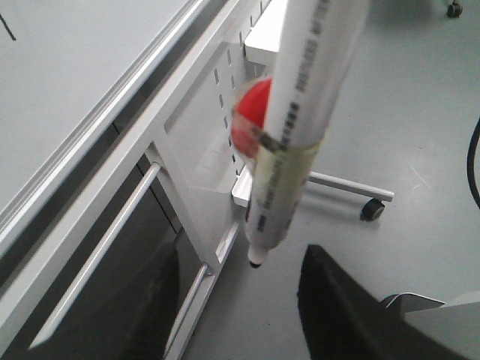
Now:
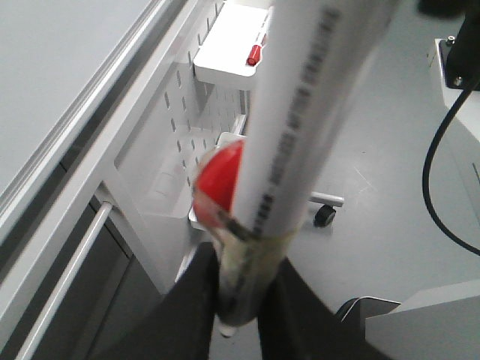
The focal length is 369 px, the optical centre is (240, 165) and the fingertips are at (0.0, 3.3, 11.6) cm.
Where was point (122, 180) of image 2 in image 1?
[171, 145]
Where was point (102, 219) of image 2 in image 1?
[151, 178]
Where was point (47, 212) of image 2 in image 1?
[102, 164]
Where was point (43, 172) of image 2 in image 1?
[102, 124]
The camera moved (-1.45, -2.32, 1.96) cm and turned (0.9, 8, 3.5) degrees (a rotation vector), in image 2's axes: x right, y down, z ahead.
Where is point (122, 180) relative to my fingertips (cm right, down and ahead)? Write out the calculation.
In image 1: (171, 145)
Lens distortion: small
Without the rotation = (171, 145) rotated by (-0.9, -8, -3.5) degrees = (115, 156)
Parallax in y = 156 - 180 = -24 px
Pixels from centre = 156 - 165 = -9 px
Depth = (focal length × move down - pixels from centre × move ahead) / parallax = (369 × (-2.32) - (-9) × 1.96) / (-24) = (-856.08 - (-17.64)) / (-24) = -838.44 / (-24) = 34.9 cm
Right of the camera = (x - centre x) × depth / focal length = (122 - 240) × 34.9 / 369 = -11.2 cm
Down from the camera = (y - centre y) × depth / focal length = (180 - 165) × 34.9 / 369 = 1.4 cm
Offset = (right, down, depth) - fingertips = (-11.2, 1.4, 34.9) - (0.0, 3.3, 11.6) = (-11.2, -1.9, 23.3) cm
Would the fingertips close on that exact spot? no
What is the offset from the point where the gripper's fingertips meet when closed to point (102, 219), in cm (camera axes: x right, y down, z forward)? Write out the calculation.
In image 1: (151, 178)
Lens distortion: small
Without the rotation = (151, 178) rotated by (-0.9, -8, -3.5) degrees = (95, 192)
Parallax in y = 192 - 219 = -27 px
Pixels from centre = 192 - 165 = 27 px
Depth = (focal length × move down - pixels from centre × move ahead) / parallax = (369 × (-2.32) - 27 × 1.96) / (-27) = (-856.08 - 52.92) / (-27) = -909 / (-27) = 33.7 cm
Right of the camera = (x - centre x) × depth / focal length = (102 - 240) × 33.7 / 369 = -12.6 cm
Down from the camera = (y - centre y) × depth / focal length = (219 - 165) × 33.7 / 369 = 4.9 cm
Offset = (right, down, depth) - fingertips = (-12.6, 4.9, 33.7) - (0.0, 3.3, 11.6) = (-12.6, 1.6, 22.1) cm
Would the fingertips close on that exact spot? no
